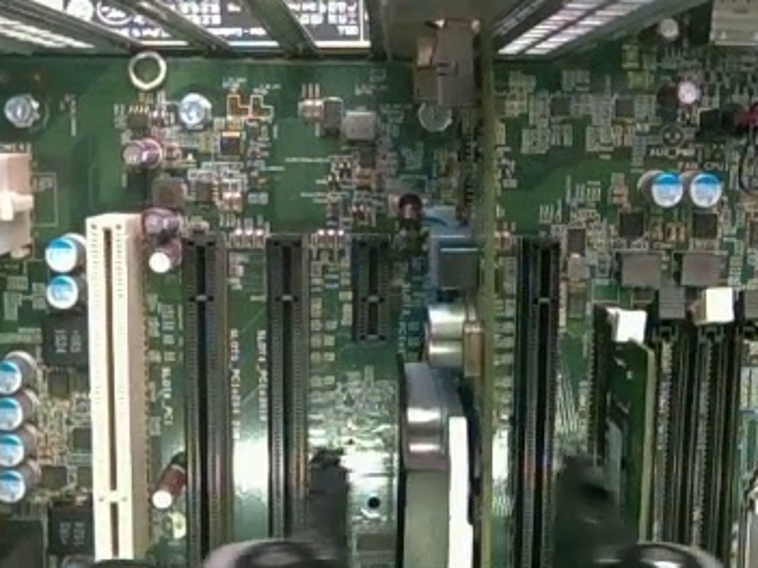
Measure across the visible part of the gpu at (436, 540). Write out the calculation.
Actual span ≈ 1.2 cm
Endpoints: (400, 540), (471, 541)
Span in the image = √((471 - 400)² + (541 - 540)²) = 71 px
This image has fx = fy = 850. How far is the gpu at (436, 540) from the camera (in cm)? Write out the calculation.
Depth = focal length · actual span / span in the image = 850 · 1.2 / 71 = 14.4 cm
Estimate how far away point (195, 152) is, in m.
0.207
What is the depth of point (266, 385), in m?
0.213
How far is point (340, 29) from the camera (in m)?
0.175
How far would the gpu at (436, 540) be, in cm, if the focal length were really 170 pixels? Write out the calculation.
Depth = focal length · actual span / span in the image = 170 · 1.2 / 71 = 2.9 cm
